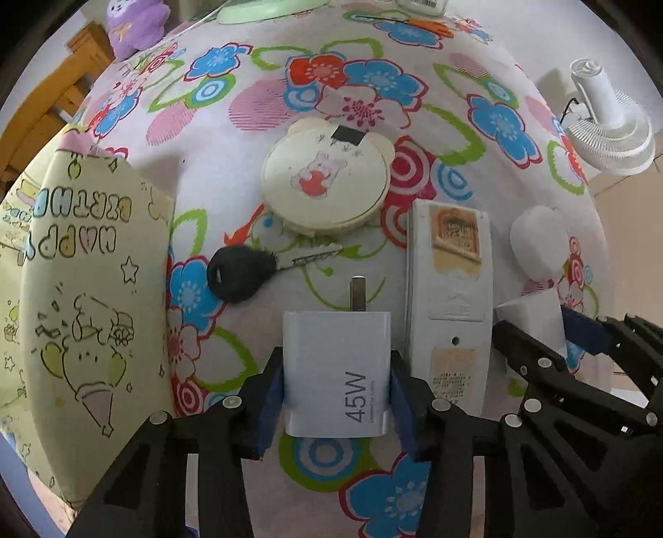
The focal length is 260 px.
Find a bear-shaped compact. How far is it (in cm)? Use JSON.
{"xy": [325, 176], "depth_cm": 13.0}
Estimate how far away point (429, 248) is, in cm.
11.3
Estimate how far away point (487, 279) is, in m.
0.112
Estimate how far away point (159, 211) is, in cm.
11.8
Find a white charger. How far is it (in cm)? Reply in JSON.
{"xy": [337, 361], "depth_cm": 9.9}
